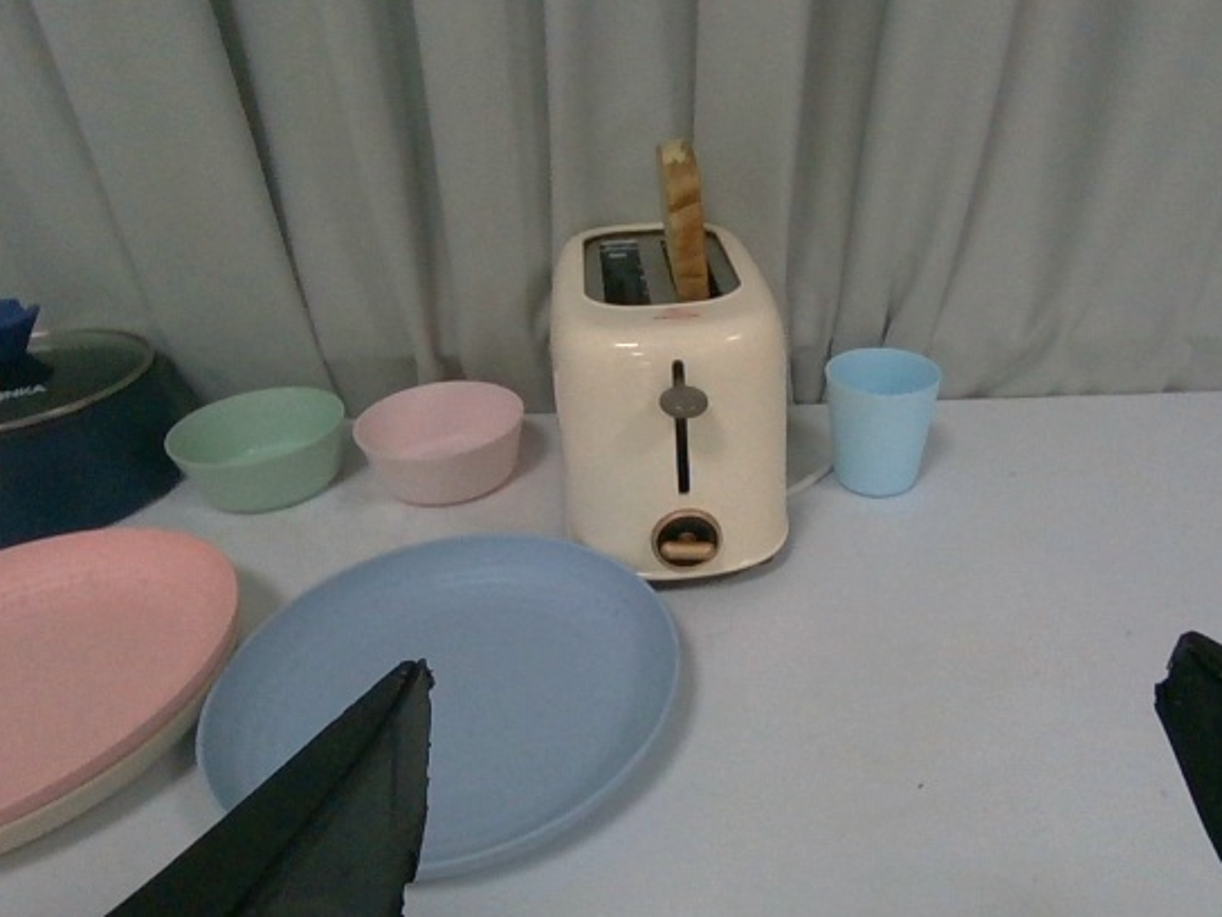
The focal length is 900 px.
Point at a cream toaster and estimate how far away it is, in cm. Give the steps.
Location: (670, 385)
Edge pixels: (558, 403), (785, 400)
Span in pixels = √((785 − 558)² + (403 − 400)²) = 227 px
Actual span ≈ 12.5 cm
Depth = focal length × actual span / span in pixels = 900 × 12.5 / 227 = 49.6 cm
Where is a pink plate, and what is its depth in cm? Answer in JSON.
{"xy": [99, 632], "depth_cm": 50.2}
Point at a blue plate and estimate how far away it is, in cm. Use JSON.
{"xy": [544, 643], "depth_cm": 49.2}
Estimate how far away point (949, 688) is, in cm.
46.3
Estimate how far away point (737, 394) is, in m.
0.475
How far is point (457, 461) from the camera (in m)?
0.601
